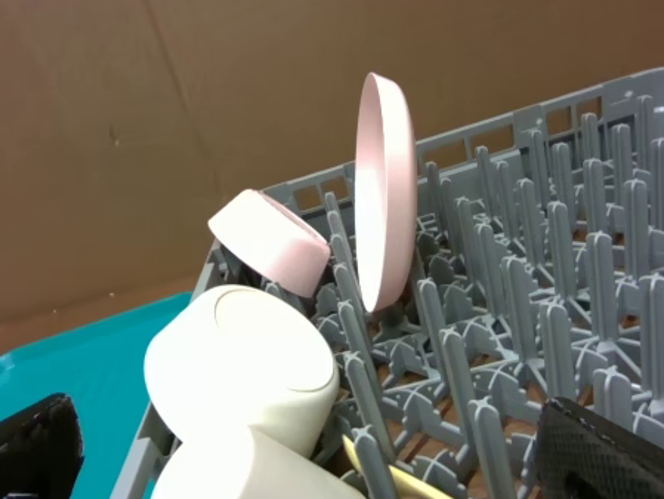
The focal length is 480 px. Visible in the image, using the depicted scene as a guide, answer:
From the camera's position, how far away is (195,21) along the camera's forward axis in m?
0.52

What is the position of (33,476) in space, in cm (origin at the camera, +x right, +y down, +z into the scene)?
(-5.0, 3.8, 7.8)

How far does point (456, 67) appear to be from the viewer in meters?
0.55

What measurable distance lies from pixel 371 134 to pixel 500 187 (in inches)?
6.28

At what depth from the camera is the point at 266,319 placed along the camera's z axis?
0.977 feet

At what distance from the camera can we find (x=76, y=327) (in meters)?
0.61

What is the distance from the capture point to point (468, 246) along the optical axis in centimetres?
42.3

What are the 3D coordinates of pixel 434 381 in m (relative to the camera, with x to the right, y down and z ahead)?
(0.068, 0.089, 0.329)

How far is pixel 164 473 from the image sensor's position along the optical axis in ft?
0.64

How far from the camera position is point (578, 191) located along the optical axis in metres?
0.48

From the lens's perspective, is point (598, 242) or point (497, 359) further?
point (497, 359)

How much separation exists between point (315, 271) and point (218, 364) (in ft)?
0.60

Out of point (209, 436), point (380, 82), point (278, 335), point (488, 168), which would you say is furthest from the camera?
point (488, 168)

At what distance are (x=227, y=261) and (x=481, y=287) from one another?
0.723ft

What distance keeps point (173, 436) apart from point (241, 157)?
0.40m

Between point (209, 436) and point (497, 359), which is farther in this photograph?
point (497, 359)

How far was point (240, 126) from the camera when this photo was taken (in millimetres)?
571

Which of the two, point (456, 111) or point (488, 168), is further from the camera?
point (456, 111)

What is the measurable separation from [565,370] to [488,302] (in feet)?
0.36

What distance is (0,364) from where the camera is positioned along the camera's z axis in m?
0.55

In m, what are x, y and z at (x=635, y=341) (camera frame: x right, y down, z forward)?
(0.187, 0.057, 0.306)

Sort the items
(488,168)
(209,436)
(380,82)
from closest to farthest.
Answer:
(209,436), (380,82), (488,168)

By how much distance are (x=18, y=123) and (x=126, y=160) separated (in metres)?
0.14
